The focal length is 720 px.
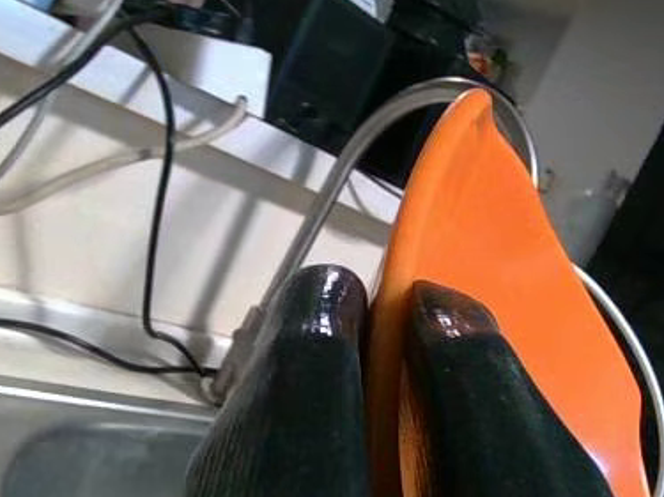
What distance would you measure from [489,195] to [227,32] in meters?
0.414

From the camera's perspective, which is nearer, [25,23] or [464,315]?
[464,315]

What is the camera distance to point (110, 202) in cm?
56.4

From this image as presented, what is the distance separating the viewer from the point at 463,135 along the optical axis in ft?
0.428

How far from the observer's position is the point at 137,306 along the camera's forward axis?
620 mm

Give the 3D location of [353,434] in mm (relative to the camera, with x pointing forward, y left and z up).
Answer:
(63, -2, -16)

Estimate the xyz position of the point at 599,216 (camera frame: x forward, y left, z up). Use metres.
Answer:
(0.784, -0.288, 0.034)

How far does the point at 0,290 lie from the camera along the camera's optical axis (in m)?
0.537

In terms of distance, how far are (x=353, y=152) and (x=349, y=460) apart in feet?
1.775

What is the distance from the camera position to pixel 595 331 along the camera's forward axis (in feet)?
0.782

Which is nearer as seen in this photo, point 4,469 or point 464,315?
point 464,315

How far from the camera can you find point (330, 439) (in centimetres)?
6.1

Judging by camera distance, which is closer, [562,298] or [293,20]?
[562,298]

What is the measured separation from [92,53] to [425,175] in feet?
1.340

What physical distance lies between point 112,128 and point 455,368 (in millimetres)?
511

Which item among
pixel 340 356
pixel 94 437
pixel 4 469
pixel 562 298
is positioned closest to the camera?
pixel 340 356

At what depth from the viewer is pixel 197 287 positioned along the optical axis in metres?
0.649

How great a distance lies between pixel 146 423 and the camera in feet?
1.760

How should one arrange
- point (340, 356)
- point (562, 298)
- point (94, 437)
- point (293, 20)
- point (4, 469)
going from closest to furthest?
point (340, 356)
point (562, 298)
point (4, 469)
point (94, 437)
point (293, 20)

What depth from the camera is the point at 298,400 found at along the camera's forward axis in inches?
2.55

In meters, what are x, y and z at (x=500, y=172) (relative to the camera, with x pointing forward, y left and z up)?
(0.165, -0.038, 0.017)

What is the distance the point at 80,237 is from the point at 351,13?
0.347 metres

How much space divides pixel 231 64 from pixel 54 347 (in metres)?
0.262
